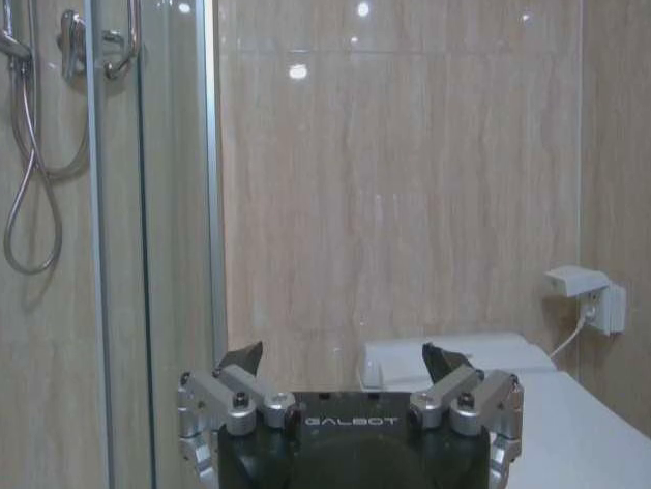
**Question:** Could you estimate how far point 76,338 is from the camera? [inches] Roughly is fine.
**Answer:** 37 in

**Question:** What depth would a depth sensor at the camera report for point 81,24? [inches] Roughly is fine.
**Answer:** 32 in

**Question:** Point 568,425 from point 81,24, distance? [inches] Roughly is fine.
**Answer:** 48 in

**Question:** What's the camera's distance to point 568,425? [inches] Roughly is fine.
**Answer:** 24 in

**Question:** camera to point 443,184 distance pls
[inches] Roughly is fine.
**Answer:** 39 in

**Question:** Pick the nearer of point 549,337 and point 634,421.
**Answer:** Point 634,421

